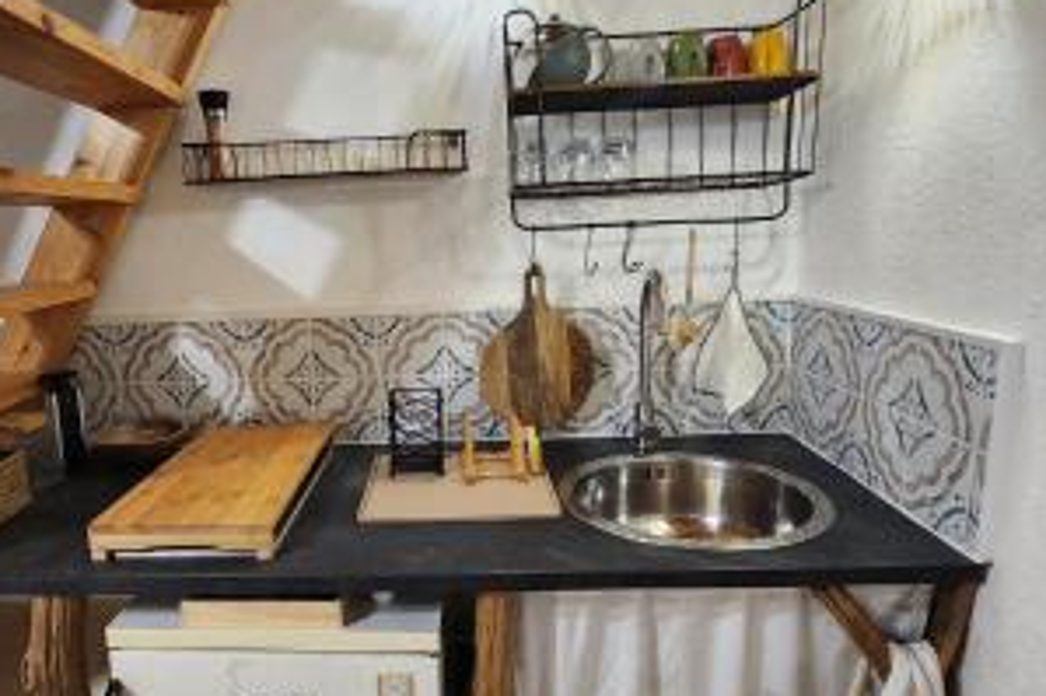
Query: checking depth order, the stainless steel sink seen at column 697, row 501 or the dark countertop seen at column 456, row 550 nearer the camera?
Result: The dark countertop.
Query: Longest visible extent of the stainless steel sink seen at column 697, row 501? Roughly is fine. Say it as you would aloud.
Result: Forty-six centimetres.
